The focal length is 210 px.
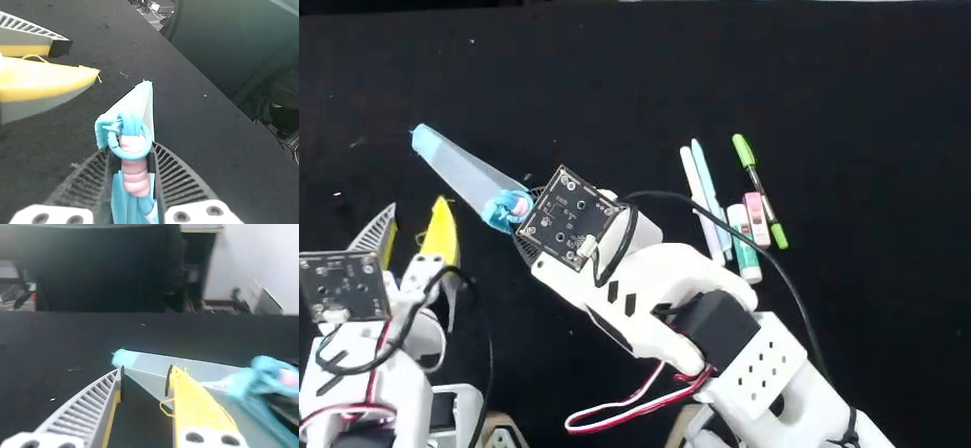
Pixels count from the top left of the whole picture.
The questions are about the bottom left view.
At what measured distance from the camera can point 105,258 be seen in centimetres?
60.6

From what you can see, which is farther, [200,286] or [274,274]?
[200,286]

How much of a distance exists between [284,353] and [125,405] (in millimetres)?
320

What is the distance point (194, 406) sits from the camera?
9.3 cm

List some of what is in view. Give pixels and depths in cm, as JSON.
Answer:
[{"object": "plain white wall", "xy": [243, 266], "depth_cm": 135.8}]

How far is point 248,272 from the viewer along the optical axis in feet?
4.483

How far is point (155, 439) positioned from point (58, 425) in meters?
0.246

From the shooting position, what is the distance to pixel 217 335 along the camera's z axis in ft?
1.501

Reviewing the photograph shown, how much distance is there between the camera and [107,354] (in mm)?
420

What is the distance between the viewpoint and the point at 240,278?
1410mm

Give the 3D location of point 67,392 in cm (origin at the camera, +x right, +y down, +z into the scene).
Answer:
(-12.7, 9.8, 35.2)

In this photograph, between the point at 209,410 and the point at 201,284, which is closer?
the point at 209,410

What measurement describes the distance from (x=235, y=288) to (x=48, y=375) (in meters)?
1.394

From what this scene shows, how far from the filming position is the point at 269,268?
1.188m

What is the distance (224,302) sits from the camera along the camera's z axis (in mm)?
1517

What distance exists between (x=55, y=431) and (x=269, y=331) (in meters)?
0.494

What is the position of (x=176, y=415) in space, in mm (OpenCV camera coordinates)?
(14, 35, 90)

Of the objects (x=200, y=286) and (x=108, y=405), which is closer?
(x=108, y=405)
